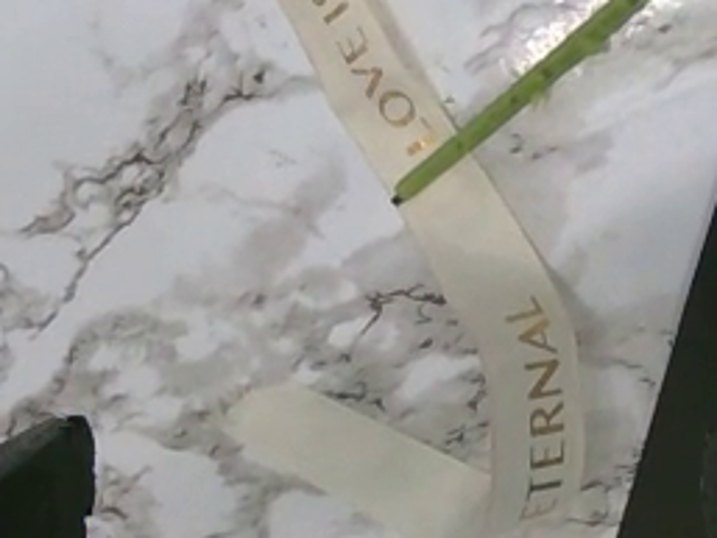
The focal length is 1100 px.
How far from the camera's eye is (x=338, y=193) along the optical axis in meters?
0.29

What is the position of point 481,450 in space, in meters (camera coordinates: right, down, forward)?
(0.032, 0.048, 0.286)

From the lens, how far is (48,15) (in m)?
0.32

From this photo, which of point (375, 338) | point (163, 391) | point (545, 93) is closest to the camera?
point (545, 93)

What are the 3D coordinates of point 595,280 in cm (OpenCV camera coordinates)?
(5.7, 0.3, 26.0)

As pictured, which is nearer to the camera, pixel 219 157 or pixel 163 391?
pixel 219 157

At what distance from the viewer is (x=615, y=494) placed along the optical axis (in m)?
0.27

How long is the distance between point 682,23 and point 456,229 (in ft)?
0.24

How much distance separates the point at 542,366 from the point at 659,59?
0.07 metres

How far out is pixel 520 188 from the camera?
0.26m

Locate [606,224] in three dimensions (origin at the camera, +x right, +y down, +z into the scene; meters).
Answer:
(0.059, -0.010, 0.255)

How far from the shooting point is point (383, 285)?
28.7 cm

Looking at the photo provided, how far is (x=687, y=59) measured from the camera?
23.8 centimetres

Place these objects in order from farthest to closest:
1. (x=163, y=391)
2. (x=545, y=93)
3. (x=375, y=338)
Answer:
(x=163, y=391) > (x=375, y=338) > (x=545, y=93)

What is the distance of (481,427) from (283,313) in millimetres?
63

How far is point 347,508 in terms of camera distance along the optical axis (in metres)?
0.31

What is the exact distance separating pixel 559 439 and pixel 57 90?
6.85 inches

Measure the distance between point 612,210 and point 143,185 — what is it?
0.14 m

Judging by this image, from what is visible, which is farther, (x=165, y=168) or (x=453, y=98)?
(x=165, y=168)

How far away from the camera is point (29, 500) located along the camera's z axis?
131mm

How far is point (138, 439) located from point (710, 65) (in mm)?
202

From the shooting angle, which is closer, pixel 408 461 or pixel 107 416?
pixel 408 461

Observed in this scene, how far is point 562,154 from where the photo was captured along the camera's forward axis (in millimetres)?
256
